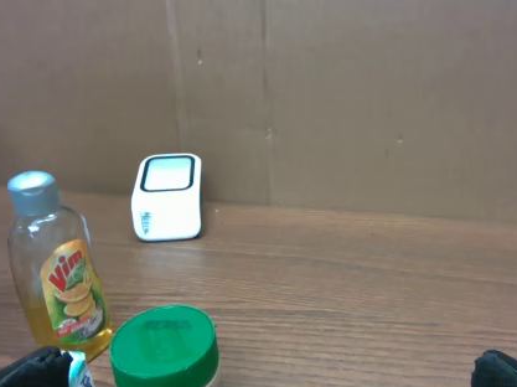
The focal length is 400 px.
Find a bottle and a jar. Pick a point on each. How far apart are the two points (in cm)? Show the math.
Bottle: at (57, 283), depth ≈ 30.9 cm
Jar: at (165, 349), depth ≈ 24.6 cm
Gap in the image plane ≈ 10.6 cm
Depth gap = 30.9 − 24.6 = 6.3 cm
Straight-line distance = √(gap in the image plane² + depth gap²) = √(10.6² + 6.3²) = 12.3 cm
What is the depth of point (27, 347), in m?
0.366
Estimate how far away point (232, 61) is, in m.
0.578
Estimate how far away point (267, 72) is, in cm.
57.3
